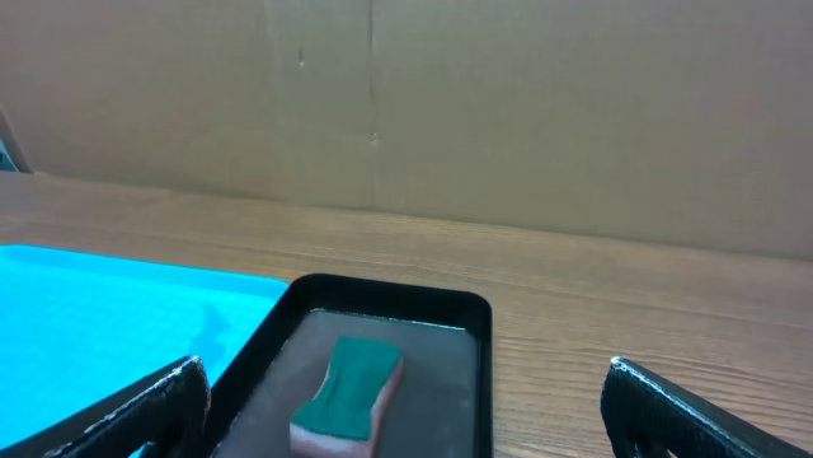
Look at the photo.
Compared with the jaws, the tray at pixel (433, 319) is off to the right.
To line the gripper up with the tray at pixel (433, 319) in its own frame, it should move 3 centimetres right and 17 centimetres down.
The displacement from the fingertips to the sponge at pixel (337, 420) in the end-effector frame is 4 centimetres left, 15 centimetres down and 12 centimetres forward.
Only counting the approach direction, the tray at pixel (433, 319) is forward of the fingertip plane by 25 centimetres.
